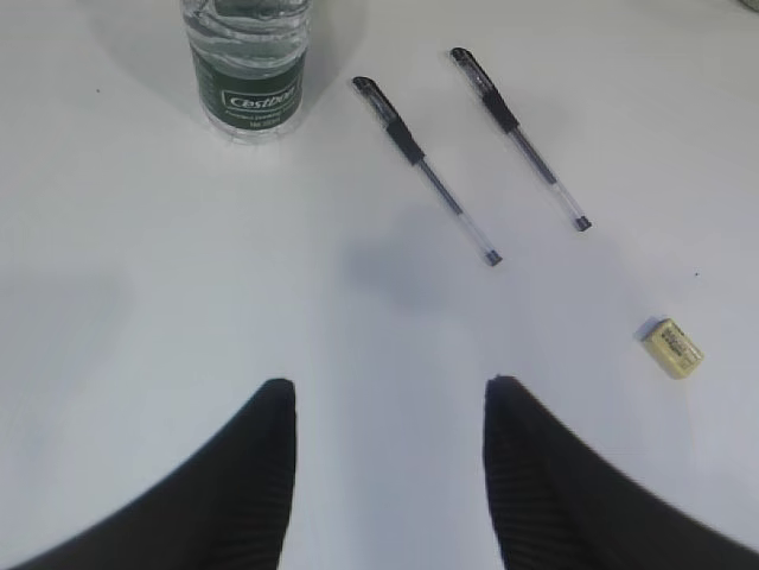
Looking at the picture, what's the actual width of the yellow eraser? Use m. Approx. 0.03m
How far from the camera would you say the pen located at (463, 56) is? Use m. Approx. 0.40m
Tell me how far into the scene the bottle located at (249, 44) sits, measured from the camera. Use m. Approx. 0.27m
